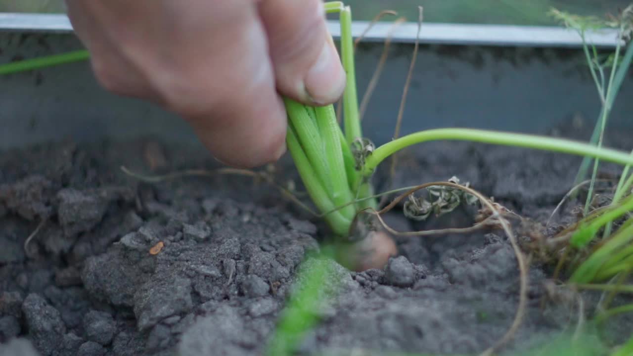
The camera is separated from the spot at pixel (216, 60) by 20.6 cm.
The green carrot stem seen at (350, 80) lies at a distance from the dry curled tendril seen at (437, 200) of about 4.7 cm.
The vector from the spot at pixel (227, 0) to the spot at pixel (474, 76) has a length of 14.5 cm.
From where the picture was taken, the spot at pixel (474, 76) is about 32.0 cm away.
The spot at pixel (379, 55) appears at a camera distance of 31.5 cm.
Measured from the camera, the green carrot stem seen at (350, 80) is 26.9 cm away.
The straight-line distance between the spot at pixel (379, 55) and the spot at pixel (216, 60) is 12.0 cm.
Of the spot at pixel (227, 0) and the dry curled tendril seen at (437, 200), the camera is farther from the dry curled tendril seen at (437, 200).
